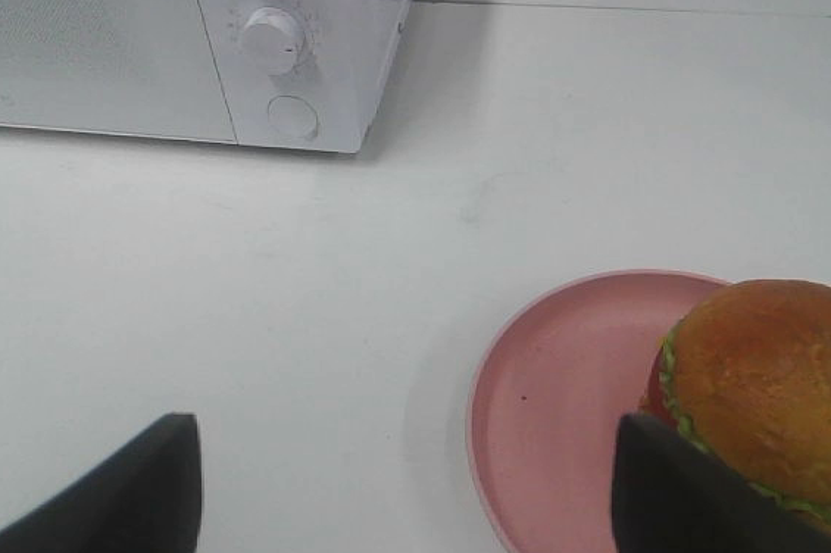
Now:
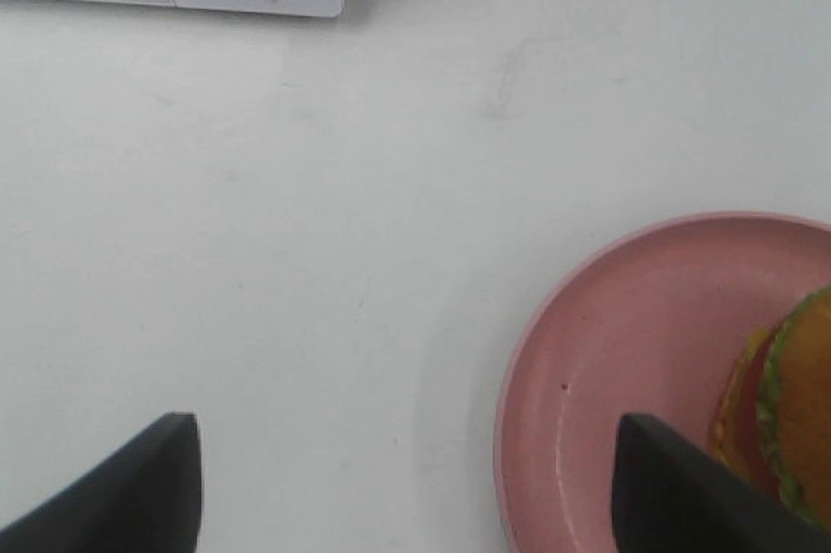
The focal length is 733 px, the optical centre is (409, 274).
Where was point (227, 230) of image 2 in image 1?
[263, 290]
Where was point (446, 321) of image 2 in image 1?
[431, 353]
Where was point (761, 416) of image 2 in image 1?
[662, 380]
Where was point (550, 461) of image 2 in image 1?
[512, 449]
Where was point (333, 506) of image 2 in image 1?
[336, 484]
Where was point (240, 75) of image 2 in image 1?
[281, 191]
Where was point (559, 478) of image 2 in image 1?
[519, 461]
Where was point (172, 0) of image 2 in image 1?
[237, 140]
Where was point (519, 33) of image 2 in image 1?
[490, 168]
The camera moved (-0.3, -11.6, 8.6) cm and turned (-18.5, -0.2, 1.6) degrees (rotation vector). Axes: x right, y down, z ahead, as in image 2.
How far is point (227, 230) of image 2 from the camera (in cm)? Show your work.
Match in image 1: (263, 290)
Lens distortion: small
Corrected for the turn = (263, 290) rotated by (18.5, 0.2, -1.6) degrees = (256, 51)
Disparity in y = 51 - 230 = -179 px
Pixels from centre = 51 - 274 = -223 px
Depth = (focal length · move down - pixels from centre · move ahead) / disparity = (733 · (-11.6) - (-223) · 8.6) / (-179) = (-8502.8 - (-1917.8)) / (-179) = -6585 / (-179) = 36.8 cm
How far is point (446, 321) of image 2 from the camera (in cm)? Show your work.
Match in image 1: (431, 353)
Lens distortion: small
Corrected for the turn = (431, 353) rotated by (18.5, 0.2, -1.6) degrees = (433, 113)
Disparity in y = 113 - 321 = -208 px
Pixels from centre = 113 - 274 = -161 px
Depth = (focal length · move down - pixels from centre · move ahead) / disparity = (733 · (-11.6) - (-161) · 8.6) / (-208) = (-8502.8 - (-1384.6)) / (-208) = -7118.2 / (-208) = 34.2 cm
